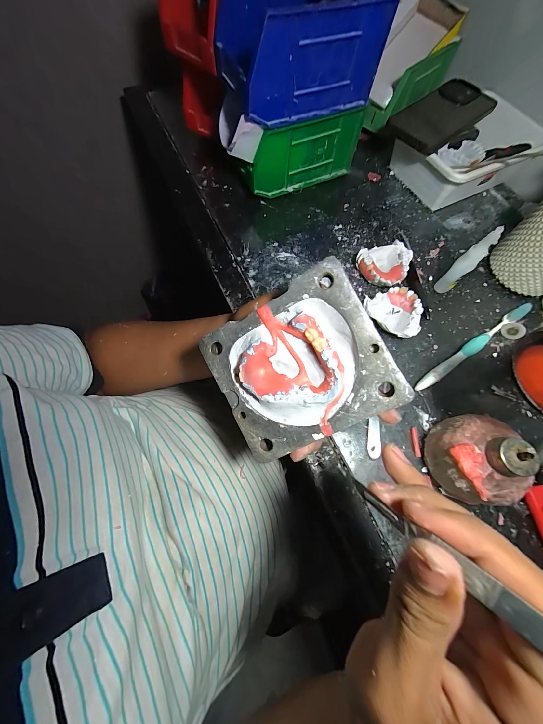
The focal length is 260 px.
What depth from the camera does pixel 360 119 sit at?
0.342 meters

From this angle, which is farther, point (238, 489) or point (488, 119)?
point (488, 119)

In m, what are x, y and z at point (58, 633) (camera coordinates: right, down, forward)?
(-0.117, 0.149, 0.141)

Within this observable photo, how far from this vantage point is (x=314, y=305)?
7.55 inches

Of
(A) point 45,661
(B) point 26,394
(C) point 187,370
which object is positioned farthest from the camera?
(C) point 187,370

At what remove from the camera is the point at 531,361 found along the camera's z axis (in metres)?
0.196

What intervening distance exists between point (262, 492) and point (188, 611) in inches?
4.41

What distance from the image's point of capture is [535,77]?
16.01 inches

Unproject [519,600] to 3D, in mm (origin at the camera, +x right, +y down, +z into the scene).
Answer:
(86, 83, 89)

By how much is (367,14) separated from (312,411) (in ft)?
1.248

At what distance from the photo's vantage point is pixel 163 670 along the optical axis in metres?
0.174

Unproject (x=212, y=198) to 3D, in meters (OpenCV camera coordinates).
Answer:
(-0.088, -0.245, 0.383)

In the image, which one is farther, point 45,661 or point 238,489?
point 238,489

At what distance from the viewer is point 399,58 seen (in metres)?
0.413

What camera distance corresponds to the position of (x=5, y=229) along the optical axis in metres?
0.721

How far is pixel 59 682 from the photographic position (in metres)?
0.134

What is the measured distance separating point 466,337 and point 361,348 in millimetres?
215

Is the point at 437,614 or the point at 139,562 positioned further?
the point at 139,562

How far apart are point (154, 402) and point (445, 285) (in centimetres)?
39.6

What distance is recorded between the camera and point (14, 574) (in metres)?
0.139

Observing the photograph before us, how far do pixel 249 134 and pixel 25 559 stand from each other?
42.5 centimetres

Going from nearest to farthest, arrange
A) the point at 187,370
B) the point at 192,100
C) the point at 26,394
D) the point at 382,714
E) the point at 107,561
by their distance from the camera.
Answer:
1. the point at 382,714
2. the point at 107,561
3. the point at 26,394
4. the point at 187,370
5. the point at 192,100

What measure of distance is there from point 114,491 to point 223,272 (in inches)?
10.59
